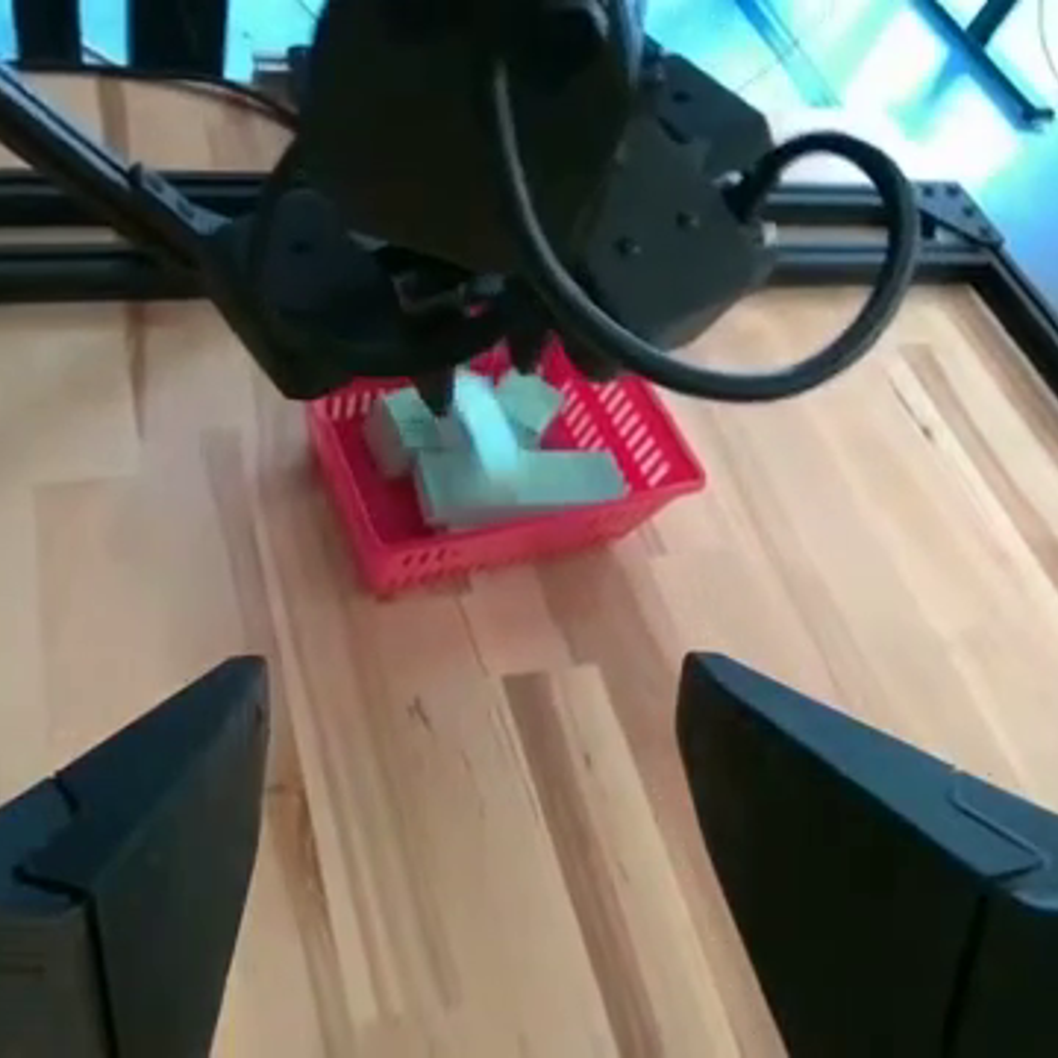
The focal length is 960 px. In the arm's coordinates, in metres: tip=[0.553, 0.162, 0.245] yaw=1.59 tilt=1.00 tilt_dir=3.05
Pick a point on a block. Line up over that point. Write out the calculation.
Block: at (530, 398)
Where the gripper would land: (303, 1035)
Offset right in the image: about 0.085 m
Offset up in the image: about 0.258 m
Image right, in the arm's axes = (cos(yaw), sin(yaw)) = (cos(1.59), sin(1.59)) = (-0.019, 1.000)
Image up, in the arm's axes = (-sin(yaw), cos(yaw)) = (-1.000, -0.019)
Move = offset right * image right + offset up * image up = 0.085 * (-0.019, 1.000) + 0.258 * (-1.000, -0.019) = (-0.260, 0.080) m
Target = tip + move = (0.553, 0.162) + (-0.260, 0.080) = (0.293, 0.242) m
Distance to move = sqrt((-0.260)^2 + 0.080^2) = 0.272 m
Already lined up (within 0.02 m)? 0.272 >= 0.02, so no
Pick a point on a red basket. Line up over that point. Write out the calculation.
Red basket: at (615, 415)
Where the gripper would land: (303, 1035)
Offset right in the image: about 0.125 m
Offset up in the image: about 0.252 m
Image right, in the arm's axes = (cos(yaw), sin(yaw)) = (cos(1.59), sin(1.59)) = (-0.019, 1.000)
Image up, in the arm's axes = (-sin(yaw), cos(yaw)) = (-1.000, -0.019)
Move = offset right * image right + offset up * image up = 0.125 * (-0.019, 1.000) + 0.252 * (-1.000, -0.019) = (-0.254, 0.120) m
Target = tip + move = (0.553, 0.162) + (-0.254, 0.120) = (0.299, 0.282) m
Distance to move = sqrt((-0.254)^2 + 0.120^2) = 0.281 m
Already lined up (within 0.02 m)? 0.281 >= 0.02, so no
